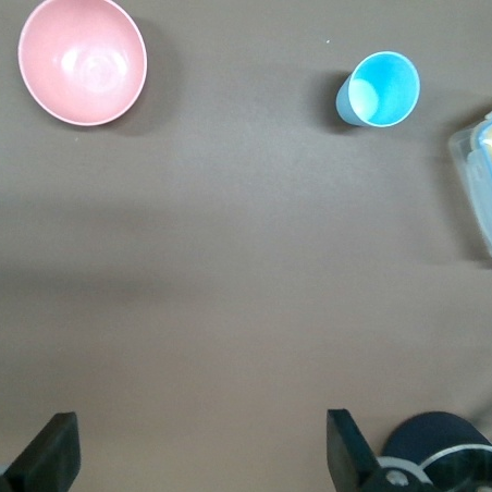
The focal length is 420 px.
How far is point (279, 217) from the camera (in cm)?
55.1
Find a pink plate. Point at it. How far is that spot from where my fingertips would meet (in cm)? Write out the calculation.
Where the fingertips would meet: at (204, 416), depth ≈ 16.4 cm
Pink plate: at (83, 57), depth ≈ 48.5 cm
Ahead = object depth - fingertip depth = 48.5 - 16.4 = 32.1 cm
Right of the fingertips ≈ -16.2 cm
Down from the fingertips ≈ -29.9 cm
Straight-line distance = sqrt(ahead^2 + right^2 + down^2) = sqrt(32.1^2 + (-16.2)^2 + (-29.9)^2) = 46.8 cm
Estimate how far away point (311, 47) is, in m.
0.512
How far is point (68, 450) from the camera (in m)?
0.140
